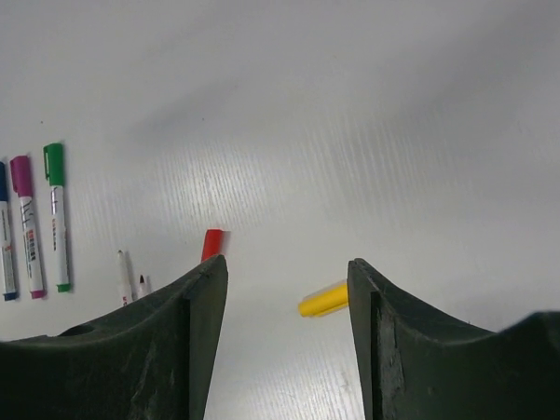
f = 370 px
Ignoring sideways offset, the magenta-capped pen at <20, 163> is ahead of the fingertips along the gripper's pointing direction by 18.6 cm.
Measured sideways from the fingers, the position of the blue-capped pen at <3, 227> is 29.5 cm to the left.
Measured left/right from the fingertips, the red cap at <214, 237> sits 6.5 cm to the left.
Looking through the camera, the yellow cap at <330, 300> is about 25.7 cm away.
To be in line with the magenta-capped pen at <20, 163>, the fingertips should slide 27.4 cm to the left.
